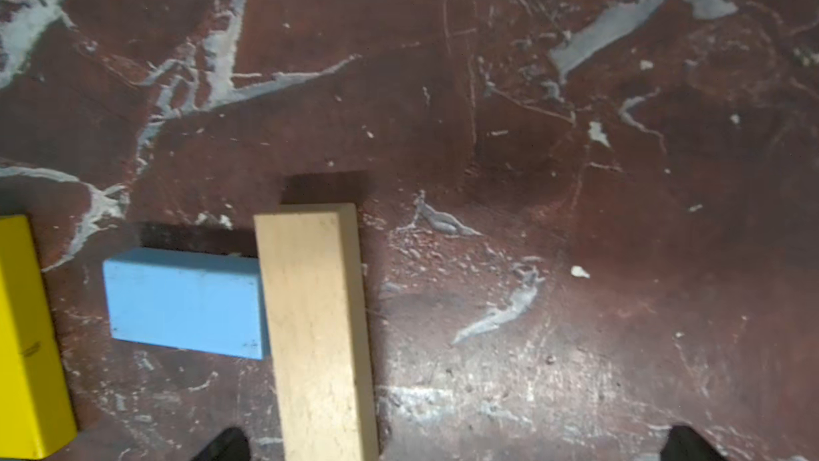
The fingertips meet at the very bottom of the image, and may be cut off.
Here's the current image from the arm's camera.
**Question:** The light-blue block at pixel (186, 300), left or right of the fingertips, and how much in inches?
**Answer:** 3.6 inches to the left

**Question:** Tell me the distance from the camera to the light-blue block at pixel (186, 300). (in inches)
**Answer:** 6.0 inches

